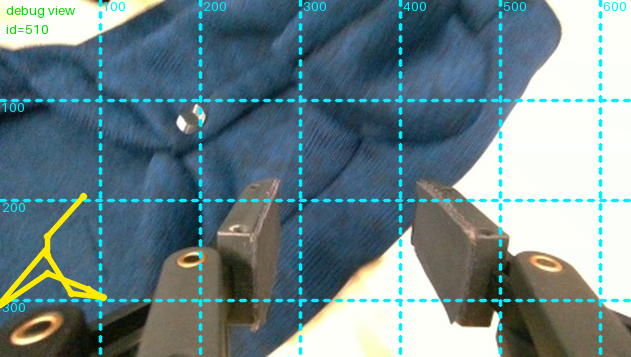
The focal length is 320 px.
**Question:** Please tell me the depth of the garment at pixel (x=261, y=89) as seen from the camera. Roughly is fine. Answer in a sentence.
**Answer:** Looking through the camera, the garment at pixel (x=261, y=89) is about 152 millimeters away.

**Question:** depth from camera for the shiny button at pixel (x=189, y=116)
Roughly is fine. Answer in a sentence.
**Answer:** The camera's distance to the shiny button at pixel (x=189, y=116) comes out to 143 millimeters.

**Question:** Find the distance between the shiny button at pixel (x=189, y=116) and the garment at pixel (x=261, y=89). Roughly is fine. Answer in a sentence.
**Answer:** The direct distance between the shiny button at pixel (x=189, y=116) and the garment at pixel (x=261, y=89) works out to 35 millimeters.

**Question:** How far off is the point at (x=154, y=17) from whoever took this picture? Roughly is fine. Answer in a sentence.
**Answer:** From the viewpoint of this photo, the point at (x=154, y=17) is 193 millimeters away.

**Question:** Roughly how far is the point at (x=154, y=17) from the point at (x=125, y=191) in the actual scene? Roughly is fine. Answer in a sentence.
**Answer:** In the real scene, the point at (x=154, y=17) and the point at (x=125, y=191) are separated by 112 millimeters, point to point.

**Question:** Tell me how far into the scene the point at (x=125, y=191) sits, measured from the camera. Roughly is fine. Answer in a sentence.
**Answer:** The point at (x=125, y=191) appears at a camera distance of 149 millimeters.

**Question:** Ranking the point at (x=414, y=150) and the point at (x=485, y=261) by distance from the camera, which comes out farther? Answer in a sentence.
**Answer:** For the point at (x=414, y=150) versus the point at (x=485, y=261), the deeper object is the point at (x=414, y=150).

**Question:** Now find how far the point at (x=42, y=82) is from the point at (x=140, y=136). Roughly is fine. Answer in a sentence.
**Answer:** The real-world distance between the point at (x=140, y=136) and the point at (x=42, y=82) is approximately 57 millimeters.

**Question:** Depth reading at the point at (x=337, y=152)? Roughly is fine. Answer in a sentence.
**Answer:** The range from the camera to the point at (x=337, y=152) is 144 millimeters.

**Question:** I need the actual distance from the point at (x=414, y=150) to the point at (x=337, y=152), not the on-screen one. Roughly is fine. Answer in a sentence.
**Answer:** Measured point to point, the point at (x=414, y=150) and the point at (x=337, y=152) are 33 millimeters apart.

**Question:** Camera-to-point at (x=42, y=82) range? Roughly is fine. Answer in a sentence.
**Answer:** Relative to the camera, the point at (x=42, y=82) sits at a depth of 146 millimeters.

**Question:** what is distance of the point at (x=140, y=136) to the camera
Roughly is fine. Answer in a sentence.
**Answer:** In camera coordinates, the point at (x=140, y=136) has a depth of 137 millimeters.

